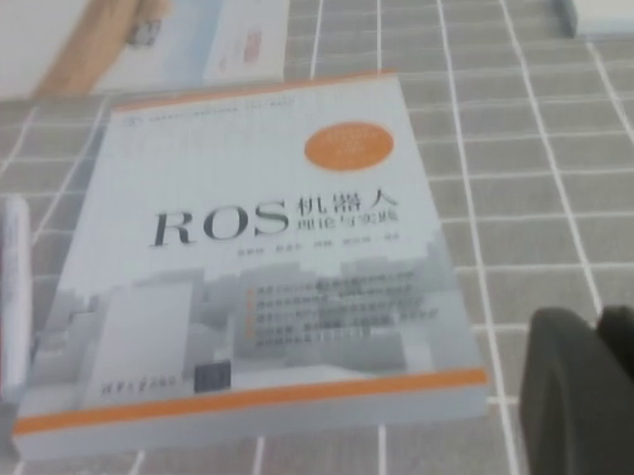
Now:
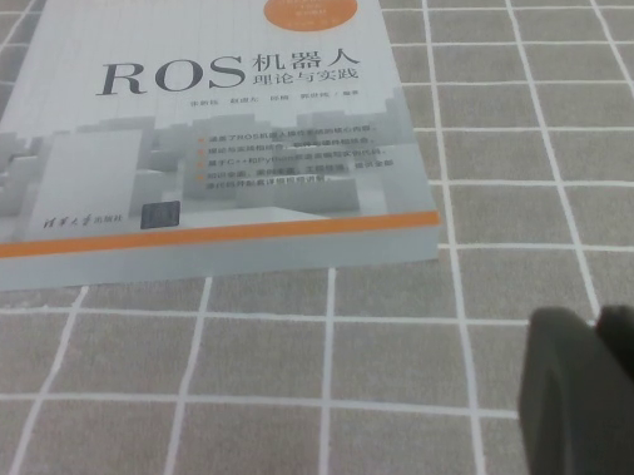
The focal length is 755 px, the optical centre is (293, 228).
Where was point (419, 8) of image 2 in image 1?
[453, 138]
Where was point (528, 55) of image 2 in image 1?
[565, 186]
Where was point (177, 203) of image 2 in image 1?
[228, 363]
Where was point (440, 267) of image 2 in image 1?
[491, 424]
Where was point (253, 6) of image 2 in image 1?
[294, 146]
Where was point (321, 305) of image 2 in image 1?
[373, 468]
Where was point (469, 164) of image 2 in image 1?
[513, 306]
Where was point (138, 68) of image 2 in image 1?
[187, 216]
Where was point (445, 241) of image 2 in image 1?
[494, 394]
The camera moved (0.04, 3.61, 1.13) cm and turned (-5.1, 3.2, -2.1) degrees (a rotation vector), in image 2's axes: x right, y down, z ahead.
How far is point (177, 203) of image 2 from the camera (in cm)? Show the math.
In image 1: (228, 363)
Lens distortion: small
Without the rotation = (228, 363) rotated by (5.1, -3.2, 2.1) degrees = (183, 292)
Shift in y = 292 - 203 = 89 px
Pixels from centre = 292 - 228 = 64 px
Depth = (focal length × move down - pixels from centre × move ahead) / shift = (755 × 3.61 - 64 × 1.13) / 89 = (2725.55 - 72.32) / 89 = 2653.23 / 89 = 29.8 cm
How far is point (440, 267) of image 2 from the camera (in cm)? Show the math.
In image 1: (491, 424)
Lens distortion: small
Without the rotation = (491, 424) rotated by (5.1, -3.2, 2.1) degrees = (437, 358)
Shift in y = 358 - 267 = 91 px
Pixels from centre = 358 - 228 = 130 px
Depth = (focal length × move down - pixels from centre × move ahead) / shift = (755 × 3.61 - 130 × 1.13) / 91 = (2725.55 - 146.9) / 91 = 2578.65 / 91 = 28.3 cm
